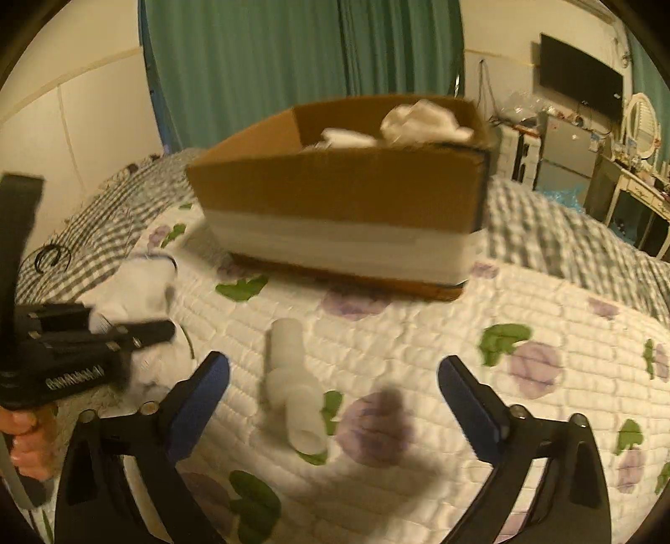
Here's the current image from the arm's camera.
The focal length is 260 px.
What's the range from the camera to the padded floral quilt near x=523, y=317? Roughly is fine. It's roughly 15 centimetres from the lens.
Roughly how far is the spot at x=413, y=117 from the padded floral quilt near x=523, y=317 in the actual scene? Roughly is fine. ~17 centimetres
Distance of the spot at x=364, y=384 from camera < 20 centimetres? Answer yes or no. yes
